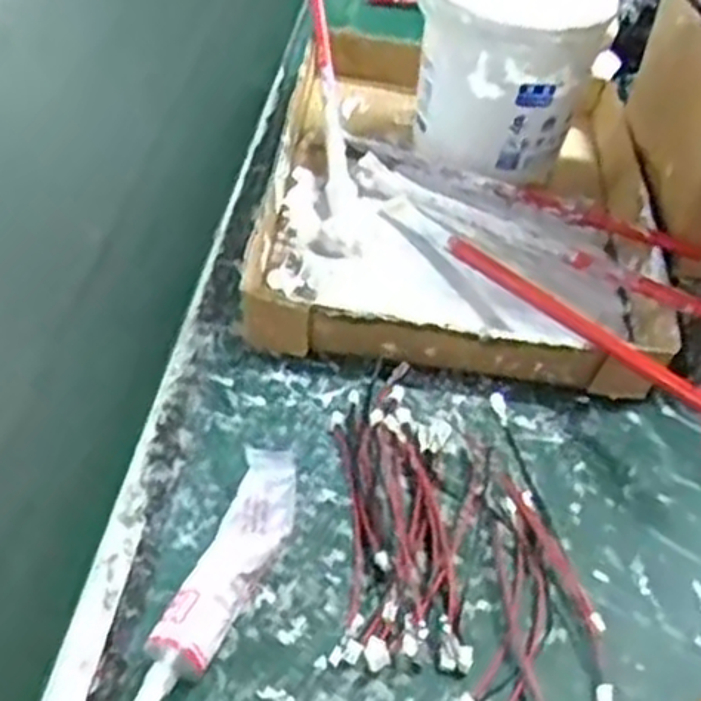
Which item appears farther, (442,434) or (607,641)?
(442,434)

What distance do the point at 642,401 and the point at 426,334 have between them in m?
0.123

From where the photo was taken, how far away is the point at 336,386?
0.503 meters

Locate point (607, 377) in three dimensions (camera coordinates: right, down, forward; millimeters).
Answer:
(135, 14, 504)

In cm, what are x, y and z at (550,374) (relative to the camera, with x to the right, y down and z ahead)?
(10.7, 1.3, 51.0)

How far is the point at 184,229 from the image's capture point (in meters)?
0.605

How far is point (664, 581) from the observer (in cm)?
43.6

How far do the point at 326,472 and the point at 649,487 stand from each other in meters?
0.163

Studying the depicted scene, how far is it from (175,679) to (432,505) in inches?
5.73

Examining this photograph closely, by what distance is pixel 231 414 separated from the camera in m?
0.485

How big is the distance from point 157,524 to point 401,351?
0.509 ft

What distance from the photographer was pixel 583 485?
0.475 m

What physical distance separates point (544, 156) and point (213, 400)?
0.969ft

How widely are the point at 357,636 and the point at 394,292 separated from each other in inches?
9.11

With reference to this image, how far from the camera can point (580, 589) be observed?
0.427 m

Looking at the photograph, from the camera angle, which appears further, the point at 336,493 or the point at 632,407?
the point at 632,407

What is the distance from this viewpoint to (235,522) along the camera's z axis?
429 mm

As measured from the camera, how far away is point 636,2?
0.761 meters

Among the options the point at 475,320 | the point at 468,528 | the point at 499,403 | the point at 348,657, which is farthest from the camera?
the point at 475,320

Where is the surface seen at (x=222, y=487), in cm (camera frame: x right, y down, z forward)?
(-6.0, 6.4, 45.3)

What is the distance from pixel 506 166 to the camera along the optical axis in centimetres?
64.5

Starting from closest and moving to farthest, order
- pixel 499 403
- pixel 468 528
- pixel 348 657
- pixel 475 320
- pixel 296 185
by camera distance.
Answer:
pixel 348 657, pixel 468 528, pixel 499 403, pixel 475 320, pixel 296 185

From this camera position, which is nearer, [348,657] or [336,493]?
[348,657]
